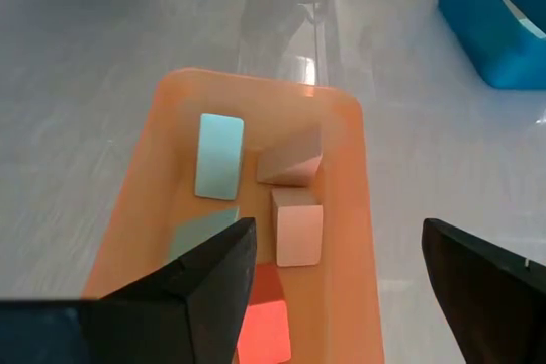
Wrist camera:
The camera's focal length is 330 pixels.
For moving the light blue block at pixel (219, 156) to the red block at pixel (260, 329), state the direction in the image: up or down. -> down
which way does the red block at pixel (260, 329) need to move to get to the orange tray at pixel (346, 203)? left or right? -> right
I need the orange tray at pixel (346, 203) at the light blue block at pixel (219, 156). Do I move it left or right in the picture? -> left
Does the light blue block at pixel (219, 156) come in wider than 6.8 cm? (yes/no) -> no
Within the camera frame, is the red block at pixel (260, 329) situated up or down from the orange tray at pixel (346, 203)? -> down
